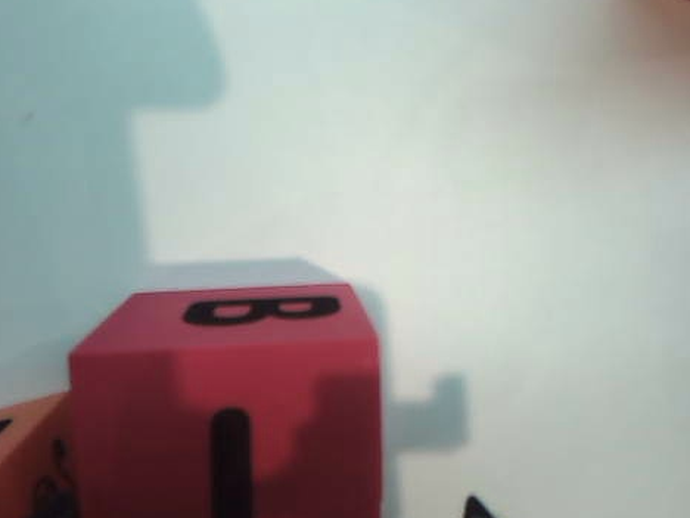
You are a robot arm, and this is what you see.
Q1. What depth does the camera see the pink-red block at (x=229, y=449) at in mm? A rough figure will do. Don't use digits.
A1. One hundred ten millimetres

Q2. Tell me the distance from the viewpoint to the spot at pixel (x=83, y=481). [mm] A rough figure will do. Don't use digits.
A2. One hundred eight millimetres

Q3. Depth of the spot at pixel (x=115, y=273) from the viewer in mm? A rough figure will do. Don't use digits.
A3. One hundred fifty-four millimetres

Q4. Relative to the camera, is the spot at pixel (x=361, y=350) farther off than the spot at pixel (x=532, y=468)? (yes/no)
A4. No

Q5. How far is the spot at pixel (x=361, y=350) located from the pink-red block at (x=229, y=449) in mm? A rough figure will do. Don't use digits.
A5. Twenty-seven millimetres

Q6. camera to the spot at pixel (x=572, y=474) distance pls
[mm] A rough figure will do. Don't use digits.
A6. One hundred seventy-one millimetres

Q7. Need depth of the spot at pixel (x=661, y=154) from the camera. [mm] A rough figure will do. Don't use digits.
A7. One hundred sixty-two millimetres

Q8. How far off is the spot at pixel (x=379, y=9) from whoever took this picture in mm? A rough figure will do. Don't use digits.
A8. One hundred fifty-one millimetres

